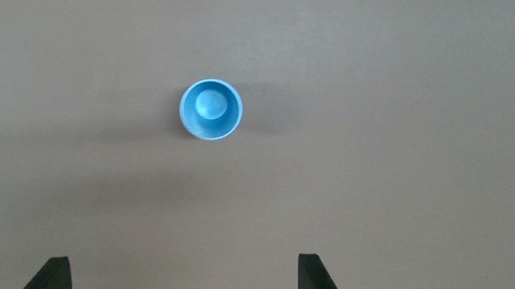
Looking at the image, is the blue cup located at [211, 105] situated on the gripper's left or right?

That's right.

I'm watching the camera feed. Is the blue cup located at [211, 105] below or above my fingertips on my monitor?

In the photo, the blue cup located at [211, 105] is above the fingertips.

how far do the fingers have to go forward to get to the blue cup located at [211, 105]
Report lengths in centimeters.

It's 42.5 centimeters.

